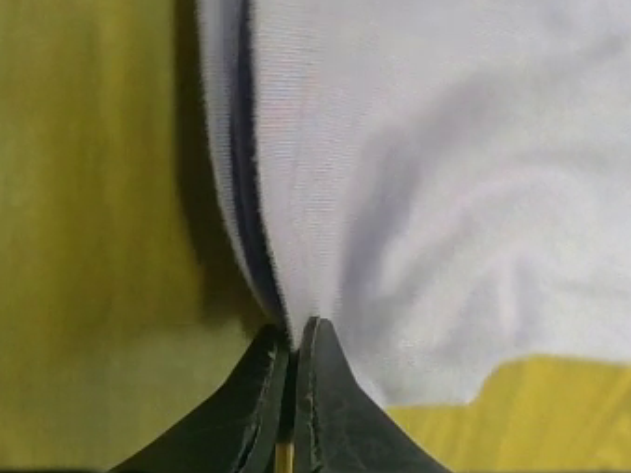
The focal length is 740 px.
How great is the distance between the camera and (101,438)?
0.160 meters

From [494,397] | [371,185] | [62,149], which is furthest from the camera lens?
[494,397]

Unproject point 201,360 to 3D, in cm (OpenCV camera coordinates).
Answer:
(-2.5, 2.7, 16.1)

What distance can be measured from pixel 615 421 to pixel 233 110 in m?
0.150

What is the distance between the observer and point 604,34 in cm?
16.3

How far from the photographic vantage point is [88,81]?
0.134 m

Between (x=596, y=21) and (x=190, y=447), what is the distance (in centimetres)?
13.0

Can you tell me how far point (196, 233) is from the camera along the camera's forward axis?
0.151 meters

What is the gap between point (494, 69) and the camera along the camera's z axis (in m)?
0.158

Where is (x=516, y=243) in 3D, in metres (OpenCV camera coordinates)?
(0.049, 0.002, 0.178)

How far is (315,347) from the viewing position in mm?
125

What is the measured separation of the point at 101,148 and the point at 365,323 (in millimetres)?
69

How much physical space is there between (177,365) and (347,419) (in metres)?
0.075

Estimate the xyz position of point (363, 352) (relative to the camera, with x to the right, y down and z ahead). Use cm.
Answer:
(1.1, 2.7, 16.9)

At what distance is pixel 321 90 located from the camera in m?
0.145

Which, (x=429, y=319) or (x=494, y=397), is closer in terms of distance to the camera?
(x=429, y=319)

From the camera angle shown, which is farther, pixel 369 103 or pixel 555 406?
pixel 555 406

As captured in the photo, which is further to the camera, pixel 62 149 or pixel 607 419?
pixel 607 419

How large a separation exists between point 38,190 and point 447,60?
0.086 m

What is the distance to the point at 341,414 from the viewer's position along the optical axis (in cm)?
9.4

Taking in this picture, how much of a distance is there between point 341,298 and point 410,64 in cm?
5.2

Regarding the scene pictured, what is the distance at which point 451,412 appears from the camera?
0.191 metres

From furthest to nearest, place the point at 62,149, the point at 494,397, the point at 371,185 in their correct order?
1. the point at 494,397
2. the point at 371,185
3. the point at 62,149
